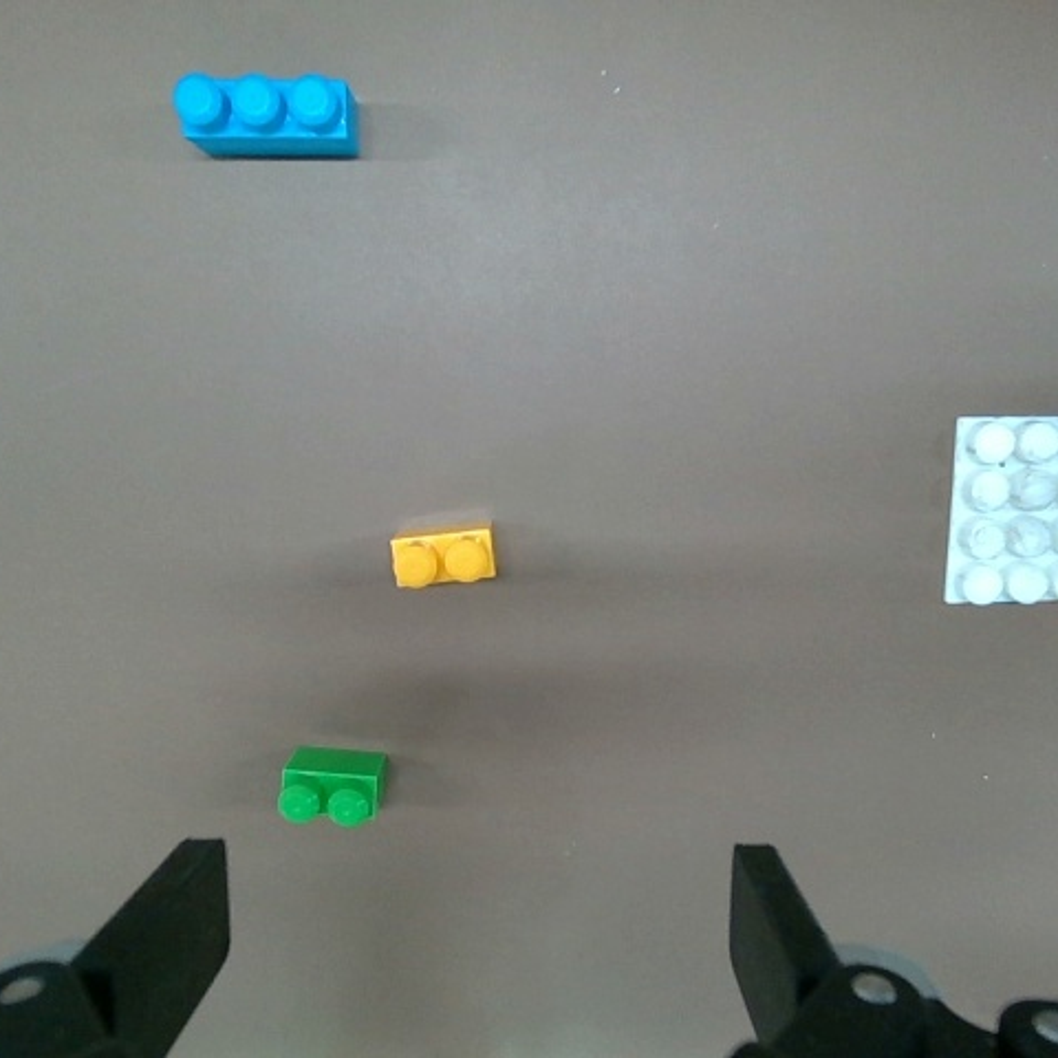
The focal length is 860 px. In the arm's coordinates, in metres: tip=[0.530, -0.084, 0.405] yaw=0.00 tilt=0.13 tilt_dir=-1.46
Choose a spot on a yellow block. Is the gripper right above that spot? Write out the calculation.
Yellow block: pixel (430, 556)
Where the gripper would land: (513, 501)
Offset right in the image ≈ -0.051 m
Offset up in the image ≈ -0.026 m
Image right, in the arm's axes = (cos(yaw), sin(yaw)) = (cos(0.00), sin(0.00)) = (1.000, 0.000)
Image up, in the arm's axes = (-sin(yaw), cos(yaw)) = (0.000, 1.000)
Move = offset right × image right + offset up × image up = -0.051 × (1.000, 0.000) + (-0.026) × (0.000, 1.000) = (-0.051, -0.026) m
Target = tip + move = (0.530, -0.084) + (-0.051, -0.026) = (0.479, -0.110) m
Length of the move = √((-0.051)² + (-0.026)²) = 0.057 m
Lined up (within 0.02 m)? 0.057 ≥ 0.02, so no
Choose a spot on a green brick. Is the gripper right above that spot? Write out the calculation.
Green brick: pixel (338, 783)
Where the gripper would land: (513, 501)
Offset right in the image ≈ -0.118 m
Offset up in the image ≈ -0.178 m
Image right, in the arm's axes = (cos(yaw), sin(yaw)) = (cos(0.00), sin(0.00)) = (1.000, 0.000)
Image up, in the arm's axes = (-sin(yaw), cos(yaw)) = (0.000, 1.000)
Move = offset right × image right + offset up × image up = -0.118 × (1.000, 0.000) + (-0.178) × (0.000, 1.000) = (-0.118, -0.178) m
Target = tip + move = (0.530, -0.084) + (-0.118, -0.178) = (0.412, -0.262) m
Length of the move = √((-0.118)² + (-0.178)²) = 0.214 m
Lined up (within 0.02 m)? 0.214 ≥ 0.02, so no
